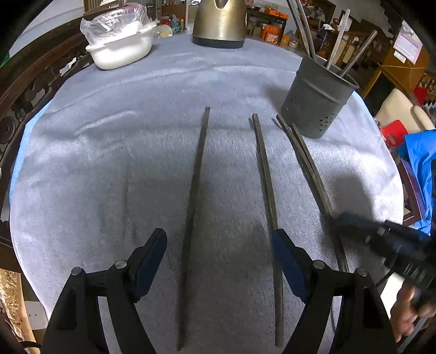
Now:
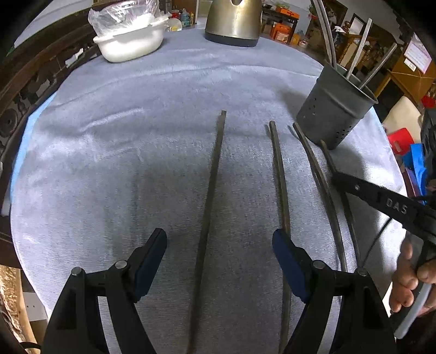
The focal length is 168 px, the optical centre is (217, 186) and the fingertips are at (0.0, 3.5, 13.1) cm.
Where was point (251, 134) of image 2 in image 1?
[235, 127]
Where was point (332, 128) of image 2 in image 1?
[315, 116]
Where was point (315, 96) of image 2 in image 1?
[295, 86]
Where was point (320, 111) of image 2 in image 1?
[301, 101]
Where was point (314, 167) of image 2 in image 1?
[299, 155]
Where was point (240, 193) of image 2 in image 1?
[225, 182]
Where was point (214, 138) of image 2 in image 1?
[199, 133]
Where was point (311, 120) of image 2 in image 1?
[294, 111]
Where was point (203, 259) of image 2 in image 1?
[190, 253]
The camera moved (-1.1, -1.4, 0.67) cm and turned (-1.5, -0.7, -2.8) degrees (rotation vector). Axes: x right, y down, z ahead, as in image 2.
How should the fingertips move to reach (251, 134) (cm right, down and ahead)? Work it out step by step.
In image 1: (235, 127)
Lens distortion: small
Corrected for the turn = (235, 127) rotated by (1.5, 0.7, 2.8) degrees = (240, 123)
Parallax in x = 240 − 251 = -11 px
Pixels from centre = 240 − 217 = 23 px
Depth = (focal length × move right − pixels from centre × move ahead) ÷ parallax = (168 × (-1.1) − 23 × 0.67) ÷ (-11) = (-184.8 − 15.41) ÷ (-11) = -200.21 ÷ (-11) = 18.2 cm
Right of the camera ≈ 3.9 cm
Down from the camera ≈ -6.0 cm
From the fingertips = (right, down, depth) − fingertips = (3.9, -6.0, 18.2) − (0.0, 3.5, 13.1) = (3.9, -9.5, 5.1) cm
Is that point where the fingertips would close? no
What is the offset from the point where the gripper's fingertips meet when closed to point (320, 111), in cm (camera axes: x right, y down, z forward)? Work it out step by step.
In image 1: (301, 101)
Lens distortion: significant, but it mostly cancels in the depth
Corrected for the turn = (301, 101) rotated by (1.5, 0.7, 2.8) degrees = (309, 99)
Parallax in y = 99 − 111 = -12 px
Pixels from centre = 99 − 186 = -87 px
Depth = (focal length × move down − pixels from centre × move ahead) ÷ parallax = (168 × (-1.4) − (-87) × 0.67) ÷ (-12) = (-235.2 − (-58.29)) ÷ (-12) = -176.91 ÷ (-12) = 14.7 cm
Right of the camera ≈ 11.5 cm
Down from the camera ≈ -8.3 cm
From the fingertips = (right, down, depth) − fingertips = (11.5, -8.3, 14.7) − (0.0, 3.5, 13.1) = (11.5, -11.8, 1.6) cm
Is that point where the fingertips would close? no
